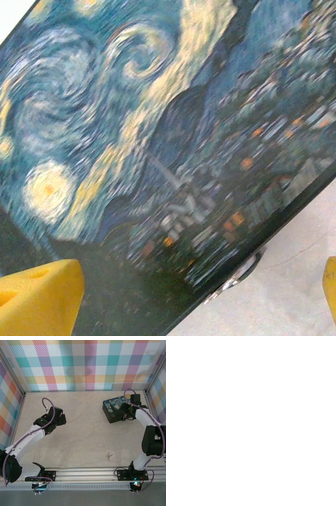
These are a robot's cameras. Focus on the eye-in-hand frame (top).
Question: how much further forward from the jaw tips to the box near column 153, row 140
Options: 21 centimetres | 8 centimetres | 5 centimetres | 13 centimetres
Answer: 5 centimetres

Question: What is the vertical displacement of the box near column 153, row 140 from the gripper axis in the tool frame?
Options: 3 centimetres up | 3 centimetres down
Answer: 3 centimetres up

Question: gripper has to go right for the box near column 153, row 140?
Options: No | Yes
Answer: No

